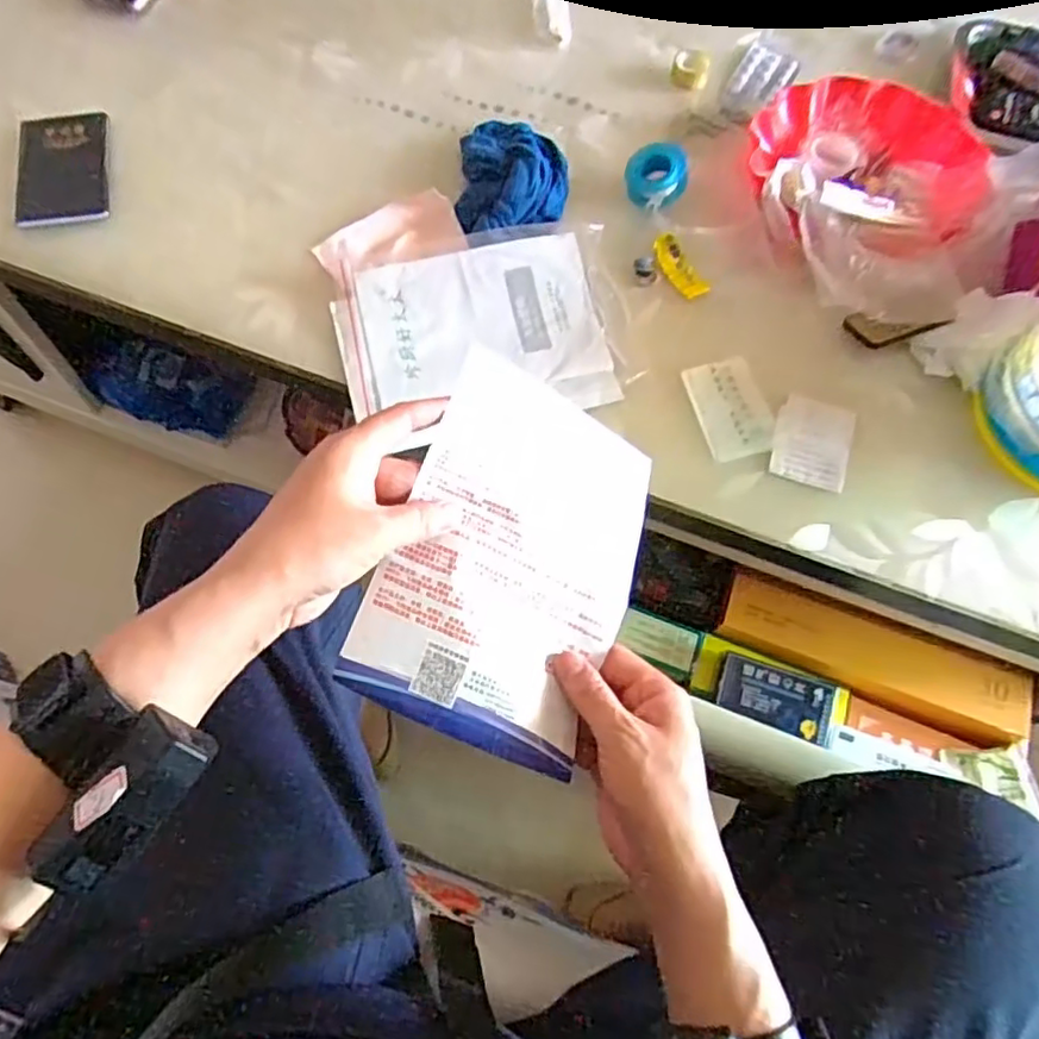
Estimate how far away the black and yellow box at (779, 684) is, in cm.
63.4
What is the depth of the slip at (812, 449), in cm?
54.4
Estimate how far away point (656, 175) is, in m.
0.62
